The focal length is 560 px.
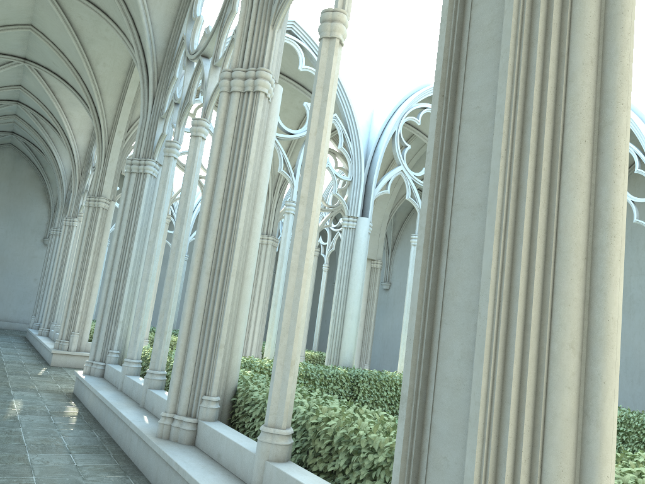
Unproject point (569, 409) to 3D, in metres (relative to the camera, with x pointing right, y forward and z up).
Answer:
(0.89, 2.01, -0.60)

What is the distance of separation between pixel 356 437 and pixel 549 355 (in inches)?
75.2

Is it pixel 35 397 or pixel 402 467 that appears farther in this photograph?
pixel 35 397

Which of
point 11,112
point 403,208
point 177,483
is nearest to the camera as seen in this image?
point 177,483

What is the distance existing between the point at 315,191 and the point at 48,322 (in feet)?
50.9

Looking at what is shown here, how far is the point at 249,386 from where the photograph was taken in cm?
551

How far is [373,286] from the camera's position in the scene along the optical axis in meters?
17.7

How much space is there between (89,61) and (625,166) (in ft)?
43.4

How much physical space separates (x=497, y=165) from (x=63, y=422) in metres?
6.68

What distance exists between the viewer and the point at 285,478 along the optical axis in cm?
363

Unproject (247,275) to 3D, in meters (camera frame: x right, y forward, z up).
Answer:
(-0.76, 5.65, -0.34)

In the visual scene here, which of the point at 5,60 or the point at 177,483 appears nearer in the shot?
the point at 177,483

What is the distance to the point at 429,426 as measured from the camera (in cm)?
237

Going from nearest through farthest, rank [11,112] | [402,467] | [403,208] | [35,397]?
[402,467], [35,397], [11,112], [403,208]

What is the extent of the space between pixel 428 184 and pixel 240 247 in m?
3.16

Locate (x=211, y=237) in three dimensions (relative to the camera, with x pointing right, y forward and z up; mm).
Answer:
(-1092, 5486, 46)

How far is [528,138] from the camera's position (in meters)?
2.22

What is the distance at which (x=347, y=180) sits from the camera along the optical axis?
1205 centimetres

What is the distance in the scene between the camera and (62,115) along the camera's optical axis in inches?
662

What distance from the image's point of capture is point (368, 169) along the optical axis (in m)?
12.5

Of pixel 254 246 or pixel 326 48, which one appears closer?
pixel 326 48

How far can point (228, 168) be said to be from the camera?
560 centimetres

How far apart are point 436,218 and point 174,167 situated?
6606 millimetres
